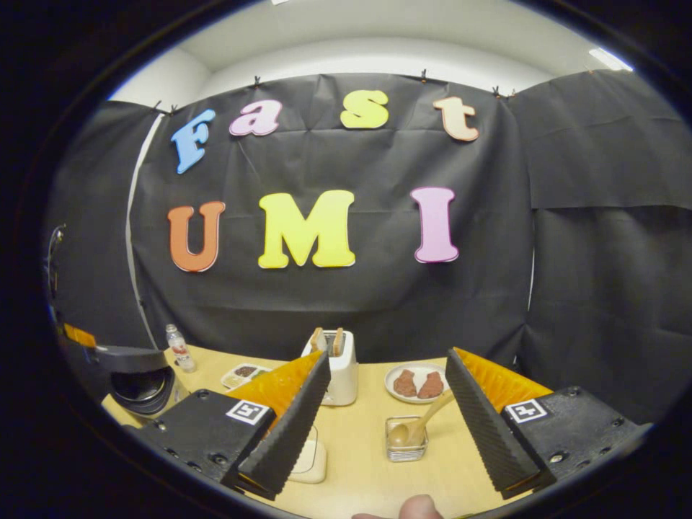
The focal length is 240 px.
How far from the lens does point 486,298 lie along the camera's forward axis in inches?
32.33

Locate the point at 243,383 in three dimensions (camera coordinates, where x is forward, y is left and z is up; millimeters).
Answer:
(575, 339, -424)

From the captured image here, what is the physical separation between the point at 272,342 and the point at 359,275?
0.461 metres

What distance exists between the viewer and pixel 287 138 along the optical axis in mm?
818

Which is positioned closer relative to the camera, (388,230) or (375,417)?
(375,417)

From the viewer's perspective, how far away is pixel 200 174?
78.6 centimetres

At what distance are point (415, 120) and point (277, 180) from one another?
652 millimetres

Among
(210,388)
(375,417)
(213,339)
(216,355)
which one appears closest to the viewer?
(375,417)

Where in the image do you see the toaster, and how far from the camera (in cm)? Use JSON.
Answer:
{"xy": [341, 364], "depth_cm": 49.8}

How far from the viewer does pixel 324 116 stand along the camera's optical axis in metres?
0.819

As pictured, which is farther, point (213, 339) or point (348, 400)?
point (213, 339)

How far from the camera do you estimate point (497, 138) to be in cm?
78.4

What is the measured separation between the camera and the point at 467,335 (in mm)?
832

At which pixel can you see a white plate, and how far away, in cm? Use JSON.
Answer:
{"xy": [397, 392], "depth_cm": 53.3}

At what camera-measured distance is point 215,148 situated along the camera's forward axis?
785 millimetres

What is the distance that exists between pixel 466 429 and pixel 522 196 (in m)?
1.038

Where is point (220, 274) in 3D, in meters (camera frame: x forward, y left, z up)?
(0.824, 0.499, -0.062)

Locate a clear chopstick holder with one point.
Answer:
(405,451)

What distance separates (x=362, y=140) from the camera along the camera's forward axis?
82.6cm

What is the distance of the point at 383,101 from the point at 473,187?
0.603 meters
